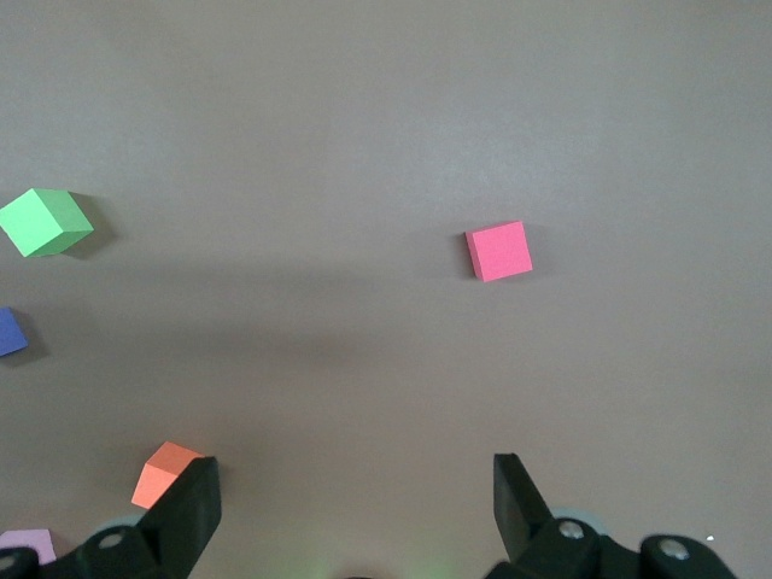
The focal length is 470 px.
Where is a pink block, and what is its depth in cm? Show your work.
Location: (497, 246)
Edge pixels: (472, 258), (526, 244)
Span in the image = sqrt((526 - 472)^2 + (258 - 244)^2) = 56 px
Actual span: about 6.5 cm
Distance from the camera = focal length * actual span / span in the image = 470 * 6.5 / 56 = 54.6 cm
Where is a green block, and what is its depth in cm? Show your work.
Location: (44, 222)
Edge pixels: (24, 193), (62, 250)
Span in the image = sqrt((62 - 24)^2 + (250 - 193)^2) = 69 px
Actual span: about 7.9 cm
Distance from the camera = focal length * actual span / span in the image = 470 * 7.9 / 69 = 53.8 cm
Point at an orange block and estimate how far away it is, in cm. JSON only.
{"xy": [173, 457], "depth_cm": 63.6}
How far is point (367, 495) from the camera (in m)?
0.670
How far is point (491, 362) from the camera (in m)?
0.629
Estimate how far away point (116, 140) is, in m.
0.589
